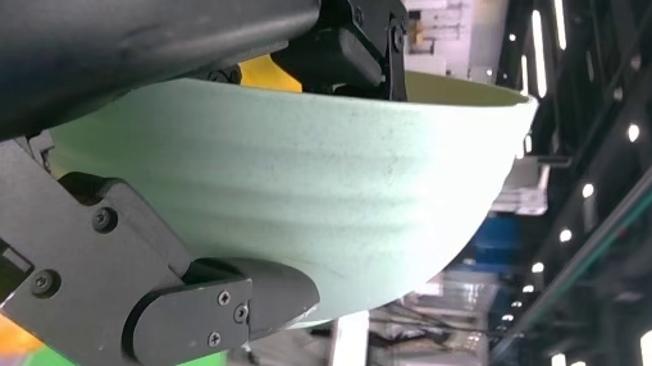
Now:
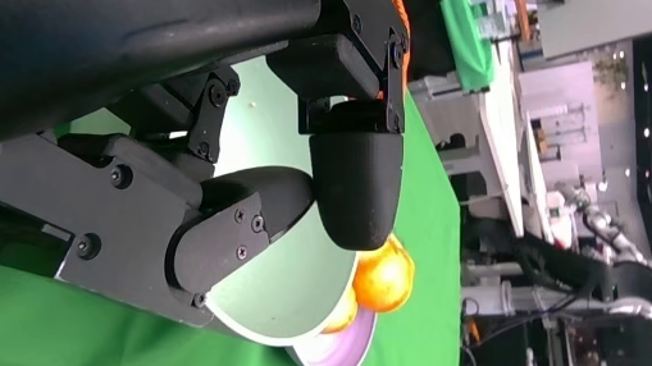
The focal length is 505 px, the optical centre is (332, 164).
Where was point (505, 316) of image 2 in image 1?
hidden
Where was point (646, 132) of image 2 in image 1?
[511, 37]
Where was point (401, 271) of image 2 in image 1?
hidden
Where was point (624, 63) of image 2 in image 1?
out of view
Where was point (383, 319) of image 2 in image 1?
hidden
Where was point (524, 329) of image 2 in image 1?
hidden
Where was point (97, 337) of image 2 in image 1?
out of view
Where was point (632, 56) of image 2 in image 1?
out of view
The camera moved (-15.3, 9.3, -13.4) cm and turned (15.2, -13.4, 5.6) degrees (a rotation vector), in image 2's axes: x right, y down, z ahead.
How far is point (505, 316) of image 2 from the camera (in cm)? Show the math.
In image 1: hidden, so can't triangulate
Estimated depth ≈ 243.0 cm
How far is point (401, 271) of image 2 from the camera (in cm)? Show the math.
In image 1: hidden, so can't triangulate
Estimated depth ≈ 43.5 cm
